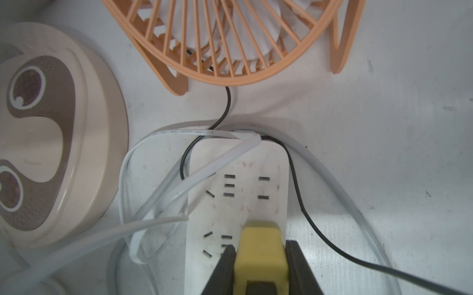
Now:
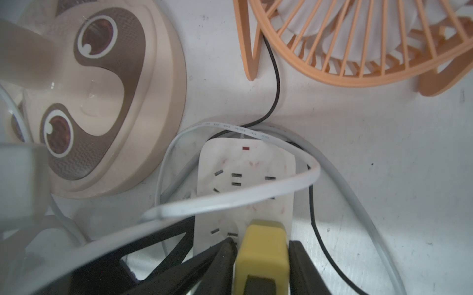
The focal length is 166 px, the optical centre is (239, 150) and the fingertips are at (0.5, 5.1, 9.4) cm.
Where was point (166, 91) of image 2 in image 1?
[104, 124]
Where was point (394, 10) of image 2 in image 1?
[261, 7]
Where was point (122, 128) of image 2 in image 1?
[67, 169]
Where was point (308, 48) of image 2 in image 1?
[210, 64]
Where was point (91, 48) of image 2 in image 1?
[23, 100]
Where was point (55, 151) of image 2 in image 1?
[8, 206]
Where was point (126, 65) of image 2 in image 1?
[59, 109]
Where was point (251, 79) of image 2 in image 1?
[180, 94]
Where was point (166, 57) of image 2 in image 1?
[97, 93]
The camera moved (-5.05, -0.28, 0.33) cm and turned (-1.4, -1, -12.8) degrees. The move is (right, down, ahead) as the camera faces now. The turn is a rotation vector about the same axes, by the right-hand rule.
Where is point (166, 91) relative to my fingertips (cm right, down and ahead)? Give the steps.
Match in image 1: (104, 124)
Lens distortion: small
Without the rotation = (104, 124) rotated by (1.4, 1, 12.8) degrees = (117, 91)
Disparity in x = 117 - 166 = -49 px
Pixels from centre = 117 - 239 = -122 px
Depth = (focal length · move right - pixels from centre · move ahead) / disparity = (166 · (-5.05) - (-122) · 0.33) / (-49) = (-838.3 - (-40.26)) / (-49) = -798.04 / (-49) = 16.3 cm
Right of the camera ≈ -7.2 cm
Down from the camera ≈ -5.4 cm
From the fingertips = (right, down, depth) - fingertips = (-7.2, -5.4, 16.3) - (0.5, 5.1, 9.4) = (-7.7, -10.5, 6.9) cm
Between the fingers? no
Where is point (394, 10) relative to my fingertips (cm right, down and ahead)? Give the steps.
Match in image 1: (261, 7)
Lens distortion: small
Without the rotation = (261, 7) rotated by (1.4, 1, 12.8) degrees = (297, 8)
Disparity in x = 297 - 394 = -97 px
Pixels from centre = 297 - 239 = 58 px
Depth = (focal length · move right - pixels from centre · move ahead) / disparity = (166 · (-5.05) - 58 · 0.33) / (-97) = (-838.3 - 19.14) / (-97) = -857.44 / (-97) = 8.8 cm
Right of the camera ≈ 8.3 cm
Down from the camera ≈ -7.0 cm
From the fingertips = (right, down, depth) - fingertips = (8.3, -7.0, 8.8) - (0.5, 5.1, 9.4) = (7.8, -12.1, -0.6) cm
Between the fingers? no
